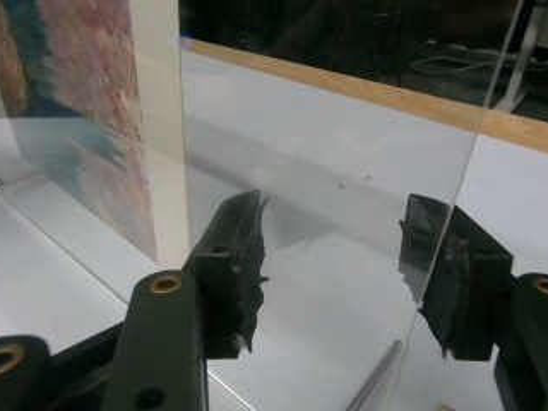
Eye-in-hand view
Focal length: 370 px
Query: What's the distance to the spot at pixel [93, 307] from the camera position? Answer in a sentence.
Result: The z-distance from the camera to the spot at pixel [93, 307] is 23 cm.
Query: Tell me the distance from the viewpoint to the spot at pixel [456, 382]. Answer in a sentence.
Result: From the lens, the spot at pixel [456, 382] is about 17 cm away.
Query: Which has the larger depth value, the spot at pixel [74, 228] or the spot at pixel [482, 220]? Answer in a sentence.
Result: Between the spot at pixel [74, 228] and the spot at pixel [482, 220], the more distant from the lens is the spot at pixel [74, 228].
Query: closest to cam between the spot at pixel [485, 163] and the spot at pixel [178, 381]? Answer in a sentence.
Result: Of the spot at pixel [485, 163] and the spot at pixel [178, 381], the lower depth value goes to the spot at pixel [178, 381].
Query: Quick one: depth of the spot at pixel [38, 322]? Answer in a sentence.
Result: The camera is separated from the spot at pixel [38, 322] by 22 cm.
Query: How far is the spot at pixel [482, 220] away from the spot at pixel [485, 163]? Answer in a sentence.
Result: From the spot at pixel [482, 220] to the spot at pixel [485, 163] it is 7 cm.
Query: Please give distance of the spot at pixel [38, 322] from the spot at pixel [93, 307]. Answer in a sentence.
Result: From the spot at pixel [38, 322] to the spot at pixel [93, 307] it is 3 cm.
